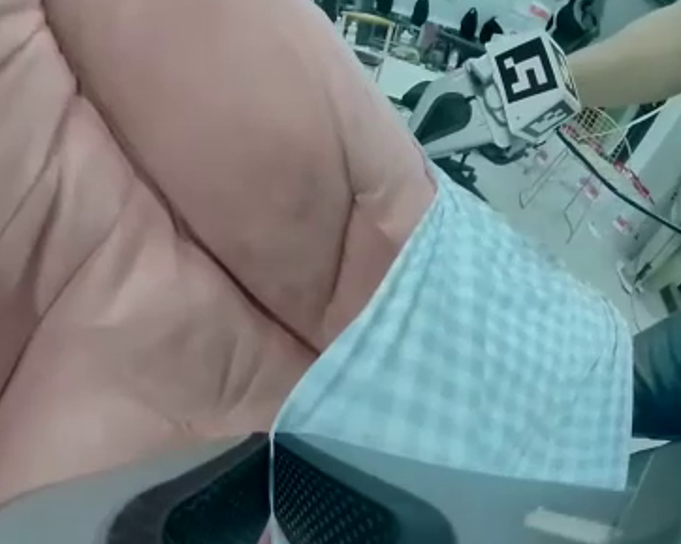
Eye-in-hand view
the point at column 157, row 296 distance from viewpoint - 161 mm
the point at column 205, row 110 distance from viewpoint - 154 mm
the point at column 95, row 104 distance from viewpoint - 123 mm
the point at column 292, row 332 distance from viewpoint - 273 mm
the point at column 55, row 253 distance from viewpoint - 102 mm
the point at column 198, row 398 distance from viewpoint - 187 mm
depth of the point at column 47, row 228 - 96 mm
estimated 3D distance, the point at column 205, row 110 to the point at column 157, row 296 - 127 mm
